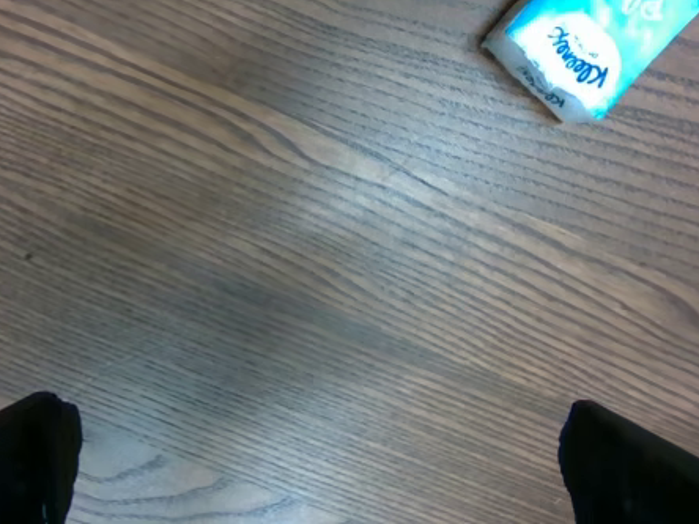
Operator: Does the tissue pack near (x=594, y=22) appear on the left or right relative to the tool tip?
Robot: Right
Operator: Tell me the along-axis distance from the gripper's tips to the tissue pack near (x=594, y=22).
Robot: 5.2 inches
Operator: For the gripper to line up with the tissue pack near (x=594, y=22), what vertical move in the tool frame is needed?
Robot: Up: 2.5 inches
